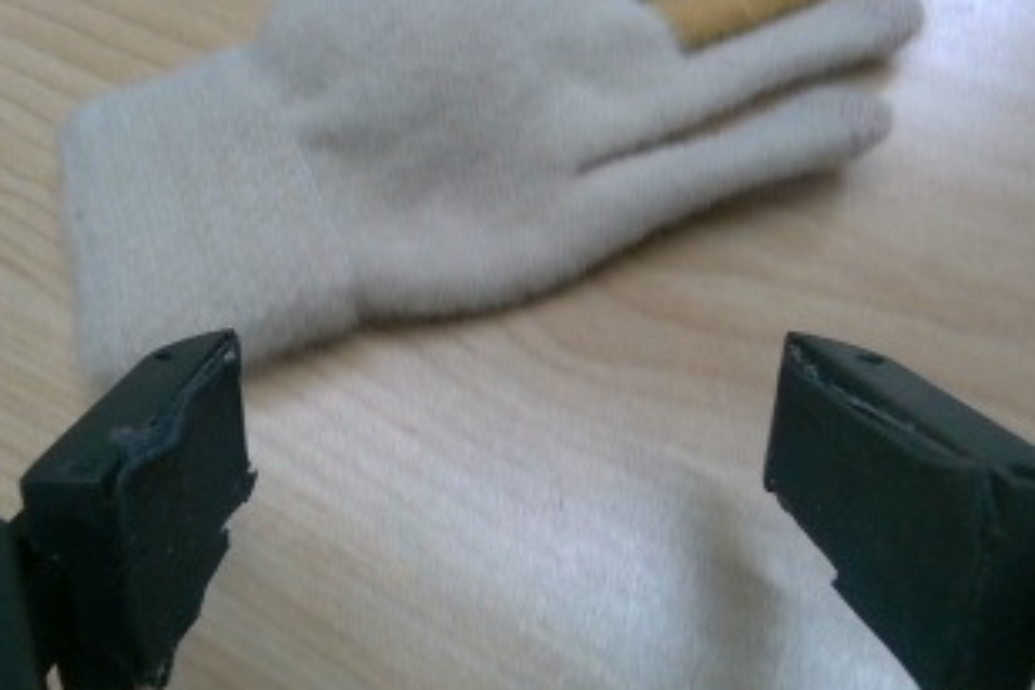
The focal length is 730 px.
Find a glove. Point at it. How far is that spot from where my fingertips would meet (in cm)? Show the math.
Where the fingertips would meet: pixel (501, 376), depth ≈ 11.2 cm
Glove: pixel (473, 115), depth ≈ 15.4 cm
Forward = object depth − fingertip depth = 15.4 − 11.2 = 4.2 cm
Right of the fingertips ≈ -0.3 cm
Down from the fingertips ≈ -5.3 cm
Total distance = √(forward² + right² + down²) = √(4.2² + (-0.3)² + (-5.3)²) = 6.8 cm
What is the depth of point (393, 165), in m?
0.155
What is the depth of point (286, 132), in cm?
15.8
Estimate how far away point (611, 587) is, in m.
0.118
